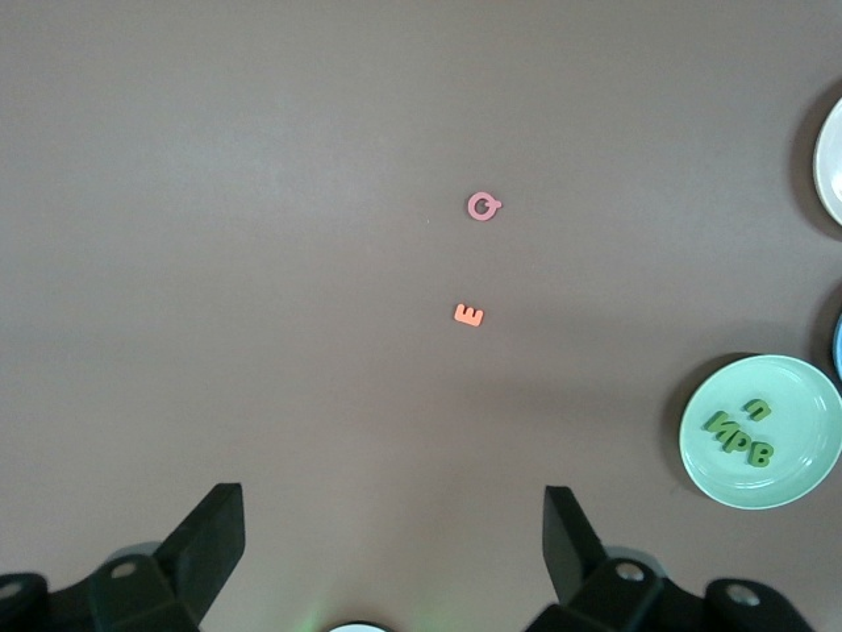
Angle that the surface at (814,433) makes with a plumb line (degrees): 65°
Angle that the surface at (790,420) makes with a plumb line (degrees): 87°
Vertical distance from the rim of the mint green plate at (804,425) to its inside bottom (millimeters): 20 mm
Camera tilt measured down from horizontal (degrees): 81°
